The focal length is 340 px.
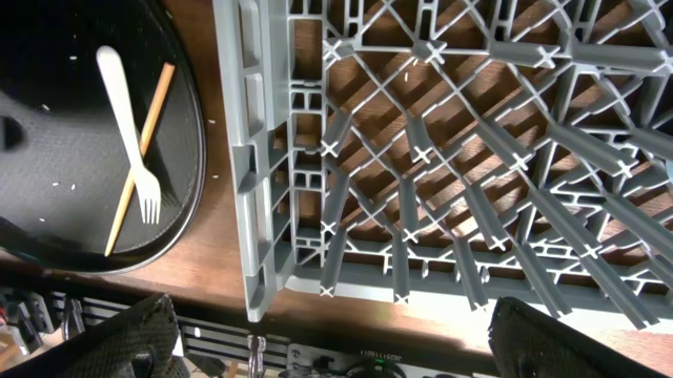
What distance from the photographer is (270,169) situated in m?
0.252

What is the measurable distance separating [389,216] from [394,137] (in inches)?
3.18

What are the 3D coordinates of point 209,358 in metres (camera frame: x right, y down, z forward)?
(-0.151, 0.209, 0.415)

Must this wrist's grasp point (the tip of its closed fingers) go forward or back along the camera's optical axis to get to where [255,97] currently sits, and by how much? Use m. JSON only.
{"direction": "forward", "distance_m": 0.114}

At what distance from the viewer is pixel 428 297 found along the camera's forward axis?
311 millimetres

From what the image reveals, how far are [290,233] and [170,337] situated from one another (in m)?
0.230

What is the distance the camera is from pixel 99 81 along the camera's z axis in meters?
0.300

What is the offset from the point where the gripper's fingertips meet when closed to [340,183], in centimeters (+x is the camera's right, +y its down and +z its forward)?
(0.6, -3.9, 17.9)

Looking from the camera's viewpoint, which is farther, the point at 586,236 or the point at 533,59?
the point at 586,236

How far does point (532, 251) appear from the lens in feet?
0.917

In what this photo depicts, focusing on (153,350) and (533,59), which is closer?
(153,350)

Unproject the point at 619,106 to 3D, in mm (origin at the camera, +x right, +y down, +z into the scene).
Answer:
(195, -56, 230)

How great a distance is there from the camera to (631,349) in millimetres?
337

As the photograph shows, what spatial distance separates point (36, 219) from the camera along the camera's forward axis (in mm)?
381

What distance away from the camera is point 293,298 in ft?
1.224

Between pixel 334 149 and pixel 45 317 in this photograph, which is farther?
pixel 45 317

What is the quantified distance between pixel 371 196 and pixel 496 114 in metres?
0.121

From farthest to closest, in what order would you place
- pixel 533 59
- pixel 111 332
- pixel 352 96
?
pixel 352 96 > pixel 533 59 > pixel 111 332

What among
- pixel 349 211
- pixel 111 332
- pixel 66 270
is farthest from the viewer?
pixel 66 270

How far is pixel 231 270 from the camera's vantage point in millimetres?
371

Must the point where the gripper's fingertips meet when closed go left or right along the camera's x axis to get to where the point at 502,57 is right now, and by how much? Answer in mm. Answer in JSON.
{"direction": "right", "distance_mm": 106}

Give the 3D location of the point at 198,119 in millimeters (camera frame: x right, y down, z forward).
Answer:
(-115, -59, 289)

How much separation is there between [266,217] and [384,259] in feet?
0.436

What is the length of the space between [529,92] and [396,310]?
0.240 metres

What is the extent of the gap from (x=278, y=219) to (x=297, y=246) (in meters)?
0.036

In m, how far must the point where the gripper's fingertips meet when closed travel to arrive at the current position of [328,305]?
0.289

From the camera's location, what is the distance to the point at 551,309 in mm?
229
